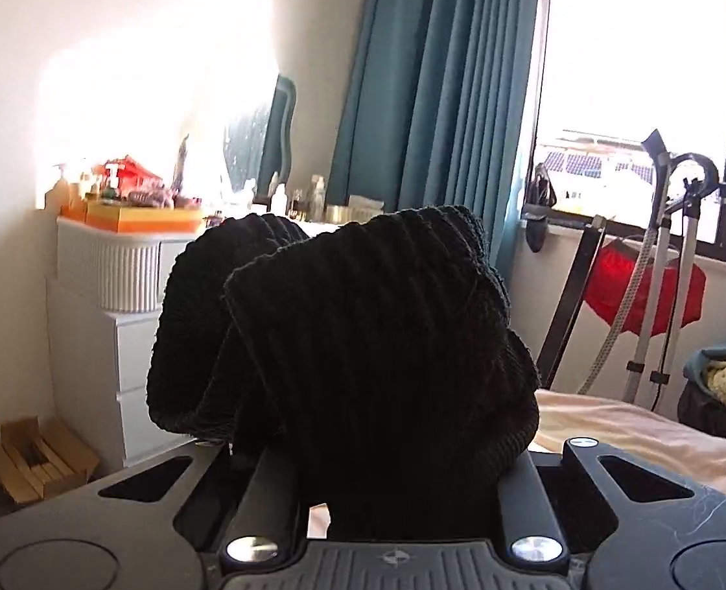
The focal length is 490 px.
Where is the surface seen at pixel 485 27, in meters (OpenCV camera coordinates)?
(0.478, -1.079, 1.699)

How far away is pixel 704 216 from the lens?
152.7cm

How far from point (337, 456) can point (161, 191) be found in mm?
1150

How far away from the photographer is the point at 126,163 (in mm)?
1163

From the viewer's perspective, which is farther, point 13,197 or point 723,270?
point 723,270

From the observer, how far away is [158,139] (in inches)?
51.70

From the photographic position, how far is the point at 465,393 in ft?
0.269

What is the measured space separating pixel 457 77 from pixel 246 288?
1.968 metres

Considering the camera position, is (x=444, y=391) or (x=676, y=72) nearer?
(x=444, y=391)

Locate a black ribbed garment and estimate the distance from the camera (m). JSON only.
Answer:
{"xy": [352, 333], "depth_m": 0.084}

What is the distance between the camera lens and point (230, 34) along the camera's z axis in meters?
1.433

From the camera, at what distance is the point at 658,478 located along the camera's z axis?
0.072m

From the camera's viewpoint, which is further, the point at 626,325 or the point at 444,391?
the point at 626,325

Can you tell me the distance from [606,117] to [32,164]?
6.710 feet

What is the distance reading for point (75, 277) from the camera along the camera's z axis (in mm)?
1014

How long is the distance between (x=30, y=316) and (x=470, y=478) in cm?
137.2

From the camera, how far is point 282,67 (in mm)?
1689

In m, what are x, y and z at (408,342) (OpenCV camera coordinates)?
(0.008, 0.008, 0.083)
